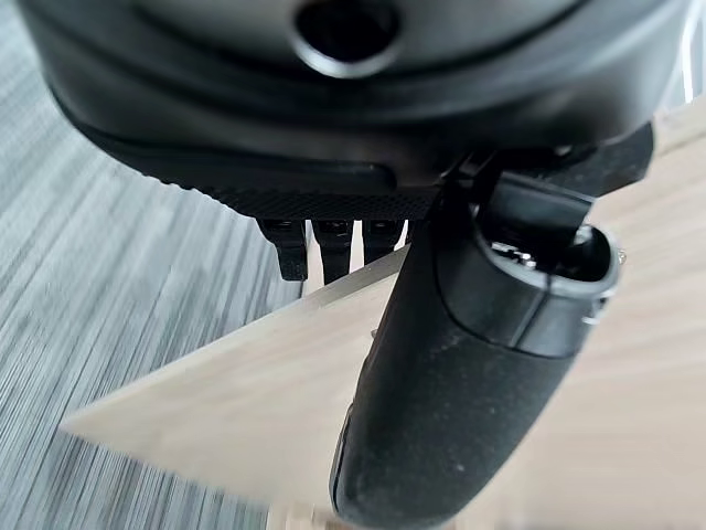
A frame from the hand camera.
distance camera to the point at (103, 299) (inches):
23.2
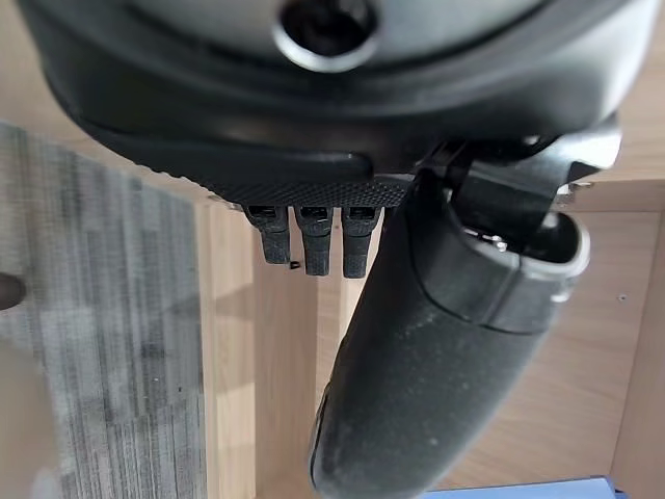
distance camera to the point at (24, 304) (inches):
20.0
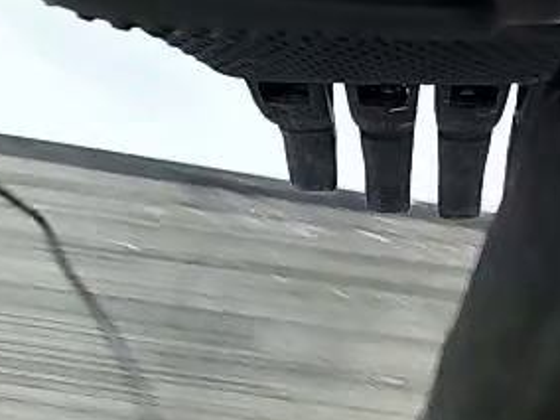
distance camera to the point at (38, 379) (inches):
26.8
